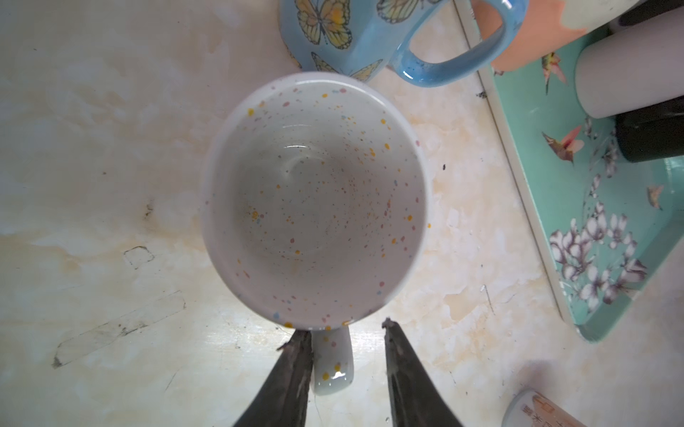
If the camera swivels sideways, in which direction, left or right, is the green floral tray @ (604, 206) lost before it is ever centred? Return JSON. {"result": "left"}
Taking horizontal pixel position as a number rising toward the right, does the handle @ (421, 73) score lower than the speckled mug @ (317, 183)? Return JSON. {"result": "no"}
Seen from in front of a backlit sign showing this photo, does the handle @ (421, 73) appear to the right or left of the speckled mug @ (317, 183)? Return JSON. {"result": "right"}
